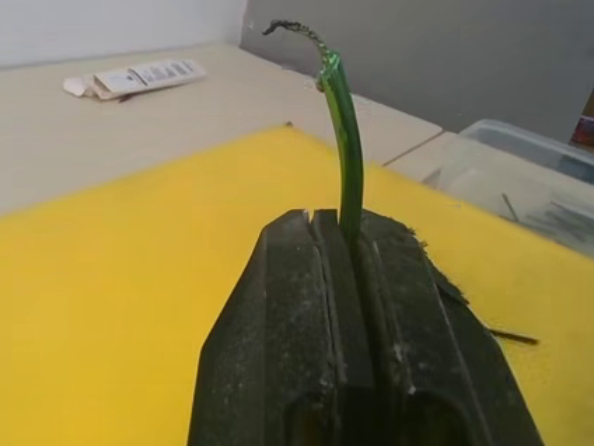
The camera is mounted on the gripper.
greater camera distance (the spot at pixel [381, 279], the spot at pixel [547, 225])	The spot at pixel [547, 225]
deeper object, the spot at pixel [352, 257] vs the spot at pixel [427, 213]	The spot at pixel [427, 213]
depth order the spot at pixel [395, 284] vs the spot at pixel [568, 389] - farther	The spot at pixel [568, 389]
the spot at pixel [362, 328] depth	65 mm
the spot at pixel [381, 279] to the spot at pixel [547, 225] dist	471 mm
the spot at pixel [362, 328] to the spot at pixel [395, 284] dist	8 mm
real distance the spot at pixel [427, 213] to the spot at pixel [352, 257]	393 mm
